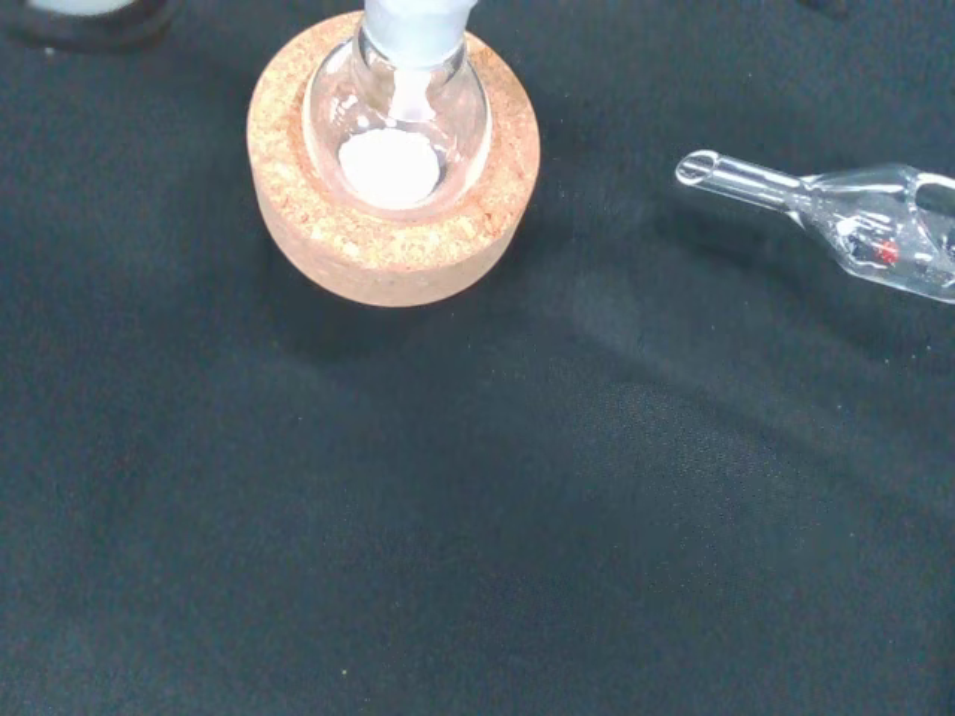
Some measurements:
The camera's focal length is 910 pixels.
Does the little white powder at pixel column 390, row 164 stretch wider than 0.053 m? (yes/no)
no
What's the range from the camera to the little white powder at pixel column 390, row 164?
Somewhere near 23.9 cm.
